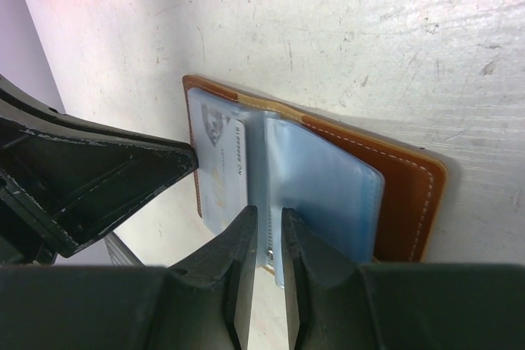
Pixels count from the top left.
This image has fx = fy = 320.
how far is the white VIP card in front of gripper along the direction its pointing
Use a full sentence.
The gripper's remaining advance to be level with the white VIP card is 39 millimetres.
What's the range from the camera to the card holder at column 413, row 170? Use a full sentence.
The z-distance from the camera to the card holder at column 413, row 170 is 100 millimetres.
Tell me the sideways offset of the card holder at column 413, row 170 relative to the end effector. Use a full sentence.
Lining my fingers up with the card holder at column 413, row 170 takes a sideways move of 47 millimetres right.
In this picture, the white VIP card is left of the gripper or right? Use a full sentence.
With respect to the fingers, the white VIP card is located on the left.
